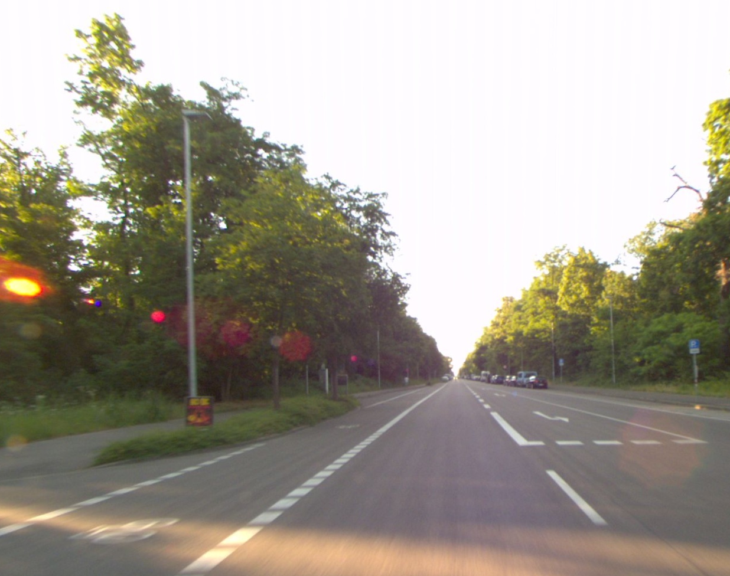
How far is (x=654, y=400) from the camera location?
28.0 meters

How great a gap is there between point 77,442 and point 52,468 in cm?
401

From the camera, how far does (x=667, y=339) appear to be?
39.2 metres

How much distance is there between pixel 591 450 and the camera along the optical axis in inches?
407

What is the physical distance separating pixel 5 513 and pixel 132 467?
375 centimetres

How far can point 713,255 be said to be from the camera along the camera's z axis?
24539 mm

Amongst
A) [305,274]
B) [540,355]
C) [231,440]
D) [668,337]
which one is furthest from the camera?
[540,355]

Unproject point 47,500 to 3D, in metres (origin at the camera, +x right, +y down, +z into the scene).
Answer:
(-4.89, 3.43, 9.05)

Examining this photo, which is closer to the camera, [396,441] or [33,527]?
[33,527]

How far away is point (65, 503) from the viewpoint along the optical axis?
8.63 meters

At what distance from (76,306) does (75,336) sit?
151 inches

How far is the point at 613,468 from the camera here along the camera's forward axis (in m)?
8.26

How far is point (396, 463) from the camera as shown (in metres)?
10.1

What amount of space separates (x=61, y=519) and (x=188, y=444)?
5754mm

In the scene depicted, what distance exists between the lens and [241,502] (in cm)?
763

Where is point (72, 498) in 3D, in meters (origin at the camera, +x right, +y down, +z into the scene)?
(-4.53, 3.40, 9.04)

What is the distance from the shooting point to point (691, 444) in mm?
10554

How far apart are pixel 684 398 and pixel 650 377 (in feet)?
44.9

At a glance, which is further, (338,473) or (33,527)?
(338,473)

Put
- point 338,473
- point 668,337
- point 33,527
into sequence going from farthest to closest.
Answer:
point 668,337 > point 338,473 > point 33,527

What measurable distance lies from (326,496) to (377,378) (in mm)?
69517

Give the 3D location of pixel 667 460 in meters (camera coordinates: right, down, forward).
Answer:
(5.61, 3.14, 8.78)

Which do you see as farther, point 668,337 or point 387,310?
point 668,337
